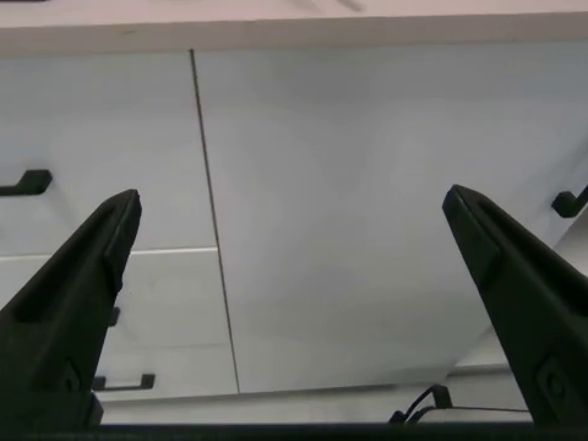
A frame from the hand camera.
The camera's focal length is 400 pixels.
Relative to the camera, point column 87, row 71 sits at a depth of 0.274 meters.
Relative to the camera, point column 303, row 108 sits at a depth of 0.316 meters.
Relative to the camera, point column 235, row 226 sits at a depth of 0.402 meters.
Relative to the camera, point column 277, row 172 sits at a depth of 0.359 meters.
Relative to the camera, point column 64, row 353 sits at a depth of 0.076 meters.
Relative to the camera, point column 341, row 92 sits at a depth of 0.311 meters.
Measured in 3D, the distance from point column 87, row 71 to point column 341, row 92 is 0.184 meters.
